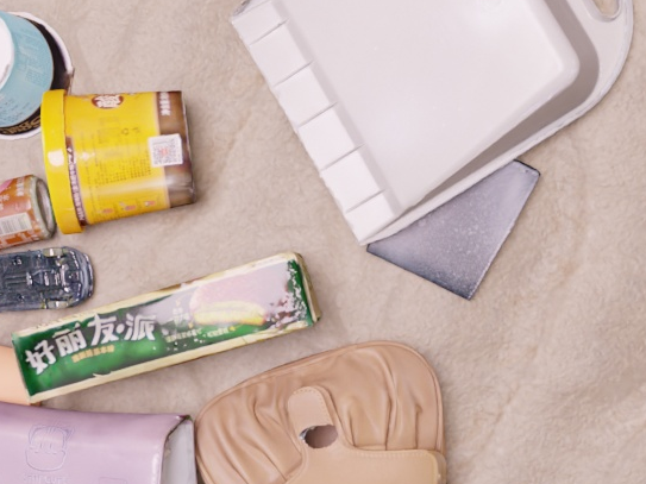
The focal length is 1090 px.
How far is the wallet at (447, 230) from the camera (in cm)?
88.9
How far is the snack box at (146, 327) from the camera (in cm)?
89.7
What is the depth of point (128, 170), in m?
0.84
